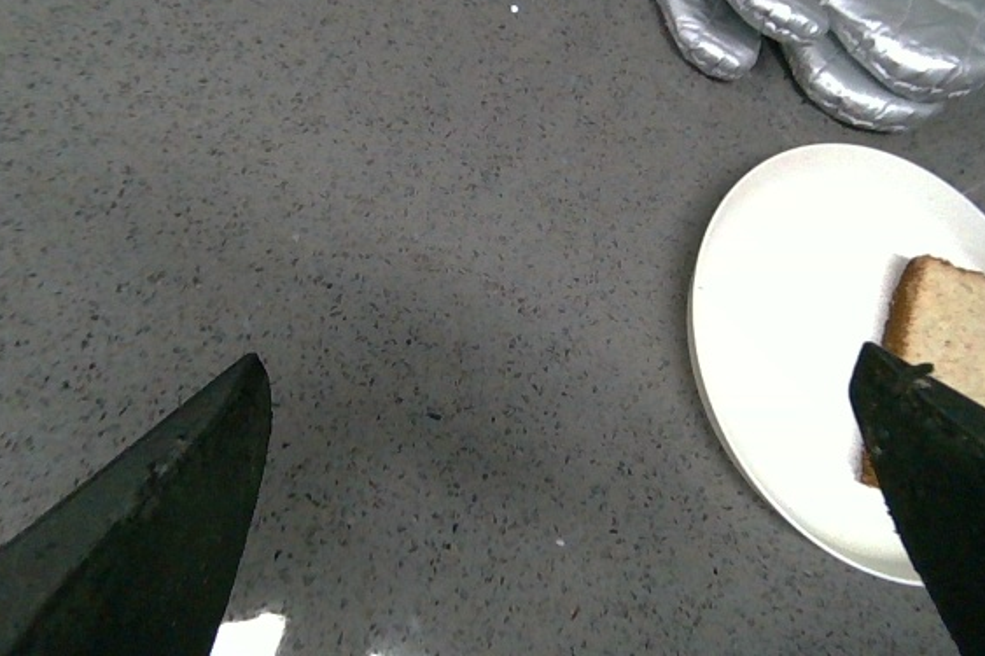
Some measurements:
1. Are my fingertips within 10 cm of the bread?
no
2. Project the fingertip-to-plate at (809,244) vector onto the approach axis: how long is it, in centimetres?
20.3 cm
3. The gripper must shift which way to line up with the plate, left or right?
right
